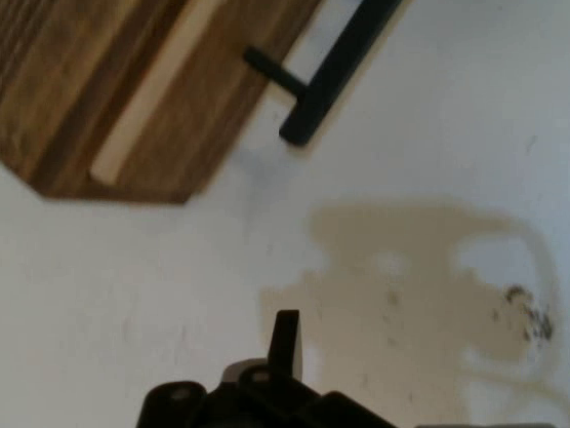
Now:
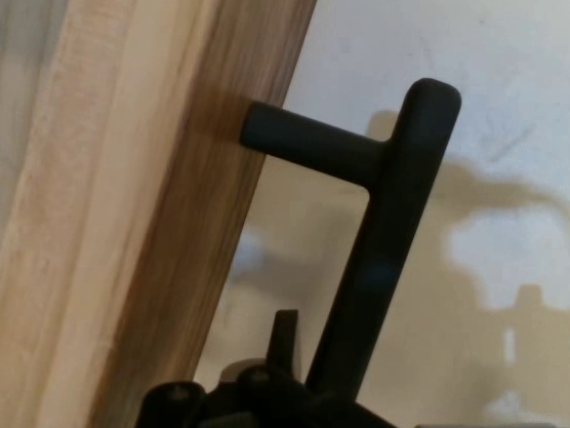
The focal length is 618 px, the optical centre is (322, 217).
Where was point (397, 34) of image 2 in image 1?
out of view
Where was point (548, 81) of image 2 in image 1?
out of view
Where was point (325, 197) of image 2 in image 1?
out of view
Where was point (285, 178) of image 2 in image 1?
out of view
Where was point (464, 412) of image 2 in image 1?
out of view
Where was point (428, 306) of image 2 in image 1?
out of view
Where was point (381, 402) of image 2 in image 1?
out of view
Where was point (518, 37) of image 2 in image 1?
out of view
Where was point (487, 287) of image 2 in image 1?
out of view
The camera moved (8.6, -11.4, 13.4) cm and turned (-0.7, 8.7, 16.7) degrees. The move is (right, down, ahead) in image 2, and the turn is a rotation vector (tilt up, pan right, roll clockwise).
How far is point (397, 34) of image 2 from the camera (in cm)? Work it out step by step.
In image 1: out of view, so can't triangulate
Depth ≈ 23.4 cm
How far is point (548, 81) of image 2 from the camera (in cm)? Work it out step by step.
In image 1: out of view, so can't triangulate
Depth ≈ 23.0 cm
